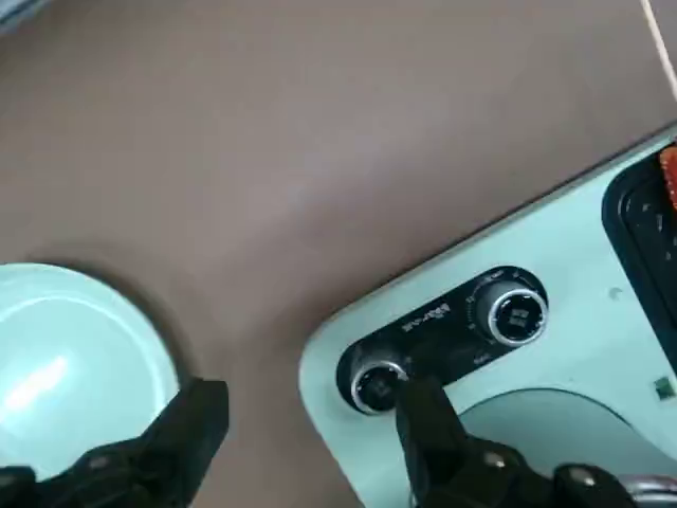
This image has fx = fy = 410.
1. what depth is the knob seen at (516, 314) at
Reply in plain English. It may not be in the frame, in which case answer 'n/a'.
It's roughly 20.9 centimetres from the lens.
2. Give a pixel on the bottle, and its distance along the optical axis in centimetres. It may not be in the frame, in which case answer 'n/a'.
n/a
